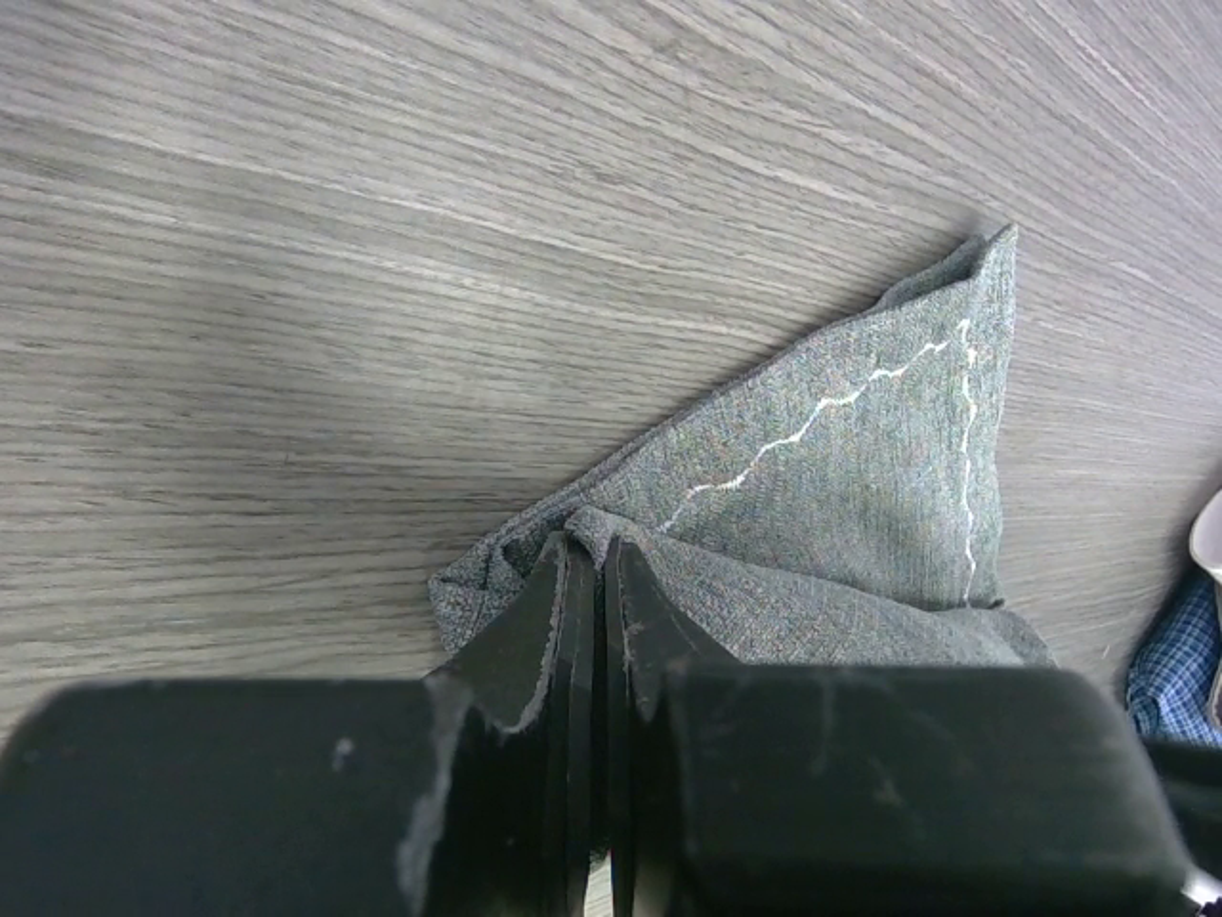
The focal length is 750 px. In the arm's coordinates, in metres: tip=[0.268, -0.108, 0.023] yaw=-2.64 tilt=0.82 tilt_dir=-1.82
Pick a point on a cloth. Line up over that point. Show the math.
Cloth: at (812, 511)
Going straight down, the gripper lands at: (563, 535)
Error right in the image ~ 0.081 m
Error up in the image ~ -0.014 m (measured in the arm's xy plane; from this camera angle, the point appears above the landing spot)
Image right, in the arm's axes = (cos(yaw), sin(yaw)) = (cos(-2.64), sin(-2.64)) = (-0.877, -0.481)
Image up, in the arm's axes = (-sin(yaw), cos(yaw)) = (0.481, -0.877)
Move = error right * image right + error up * image up = 0.081 * (-0.877, -0.481) + (-0.014) * (0.481, -0.877) = (-0.078, -0.027) m
Target = tip + move = (0.268, -0.108) + (-0.078, -0.027) = (0.190, -0.135) m
Distance to move = sqrt((-0.078)**2 + (-0.027)**2) = 0.083 m
Already lined up (within 0.02 m)? 0.083 >= 0.02, so no
